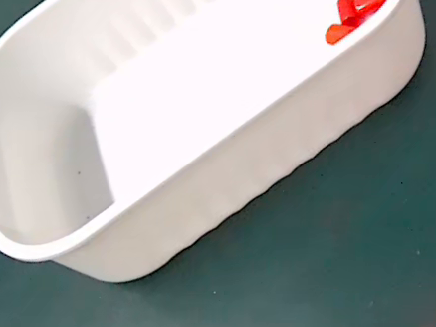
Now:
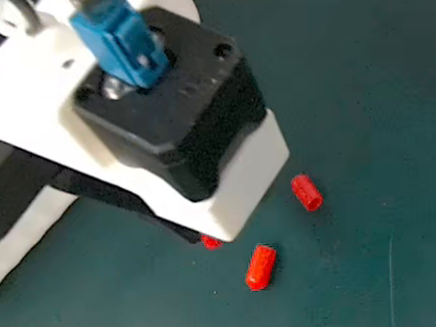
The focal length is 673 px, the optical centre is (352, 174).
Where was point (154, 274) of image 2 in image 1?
[328, 298]
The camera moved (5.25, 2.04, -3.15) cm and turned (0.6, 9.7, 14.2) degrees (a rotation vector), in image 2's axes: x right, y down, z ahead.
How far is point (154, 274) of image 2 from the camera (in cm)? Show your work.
Match in image 1: (328, 298)
Lens distortion: small, but non-square pixels can throw off triangulation
Depth ≈ 35.1 cm
